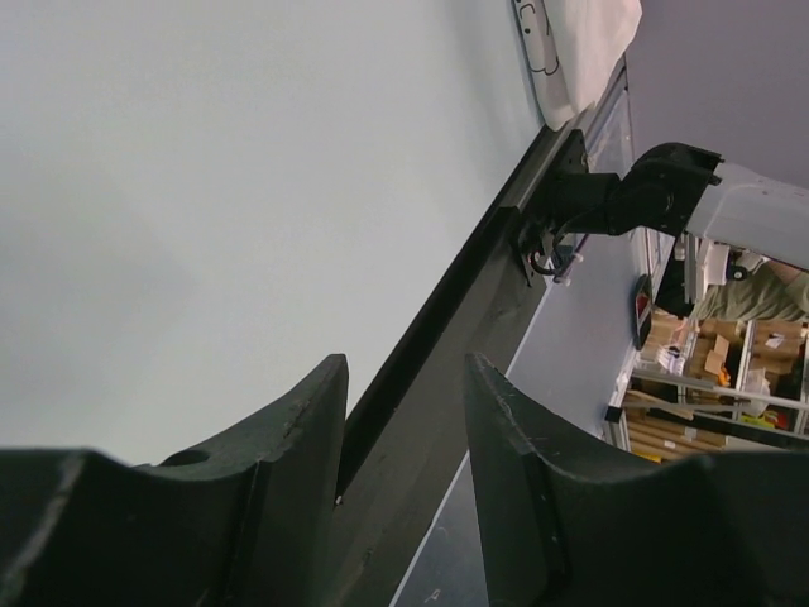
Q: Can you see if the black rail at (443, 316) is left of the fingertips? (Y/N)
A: N
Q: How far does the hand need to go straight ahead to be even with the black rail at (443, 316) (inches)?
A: 6.7 inches
